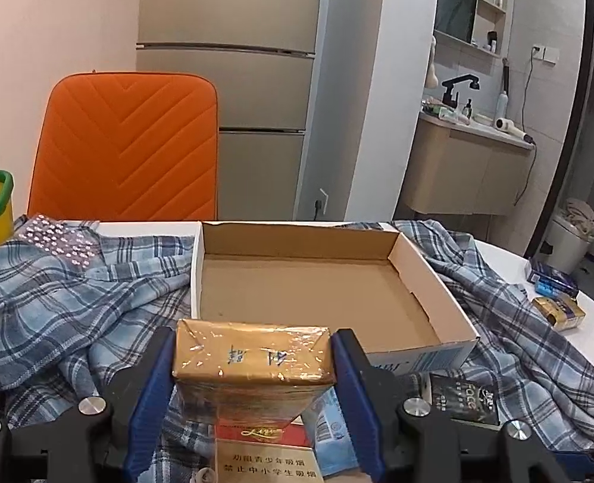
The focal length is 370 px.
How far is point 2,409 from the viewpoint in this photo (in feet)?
0.523

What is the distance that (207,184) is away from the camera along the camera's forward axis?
59.9cm

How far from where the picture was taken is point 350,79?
128.4 cm

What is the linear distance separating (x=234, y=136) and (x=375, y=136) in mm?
530

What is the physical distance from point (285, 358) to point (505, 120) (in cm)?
205.3

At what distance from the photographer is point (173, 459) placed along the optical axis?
186mm

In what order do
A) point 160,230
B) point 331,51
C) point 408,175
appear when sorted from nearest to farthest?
point 160,230
point 331,51
point 408,175

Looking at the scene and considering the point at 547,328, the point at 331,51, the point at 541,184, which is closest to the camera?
the point at 547,328

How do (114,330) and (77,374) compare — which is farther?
(114,330)

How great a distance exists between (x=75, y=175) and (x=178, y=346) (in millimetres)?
621

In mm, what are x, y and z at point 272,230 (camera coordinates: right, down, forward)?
(-26, -12, 391)

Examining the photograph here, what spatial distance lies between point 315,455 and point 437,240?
0.402 m

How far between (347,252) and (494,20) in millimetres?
2031

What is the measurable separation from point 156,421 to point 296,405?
0.186 feet

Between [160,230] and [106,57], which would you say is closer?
[160,230]

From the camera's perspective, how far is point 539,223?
1.707 m

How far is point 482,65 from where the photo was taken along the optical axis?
172.3cm

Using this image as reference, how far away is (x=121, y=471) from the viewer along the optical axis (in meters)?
0.055

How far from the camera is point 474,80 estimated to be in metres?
1.511

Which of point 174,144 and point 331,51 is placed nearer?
point 174,144

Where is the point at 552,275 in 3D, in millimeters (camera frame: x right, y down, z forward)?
(401, 51, 468)

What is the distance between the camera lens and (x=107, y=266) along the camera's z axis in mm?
339

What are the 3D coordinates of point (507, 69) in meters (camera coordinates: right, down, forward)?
(1.294, -1.007, 1.752)
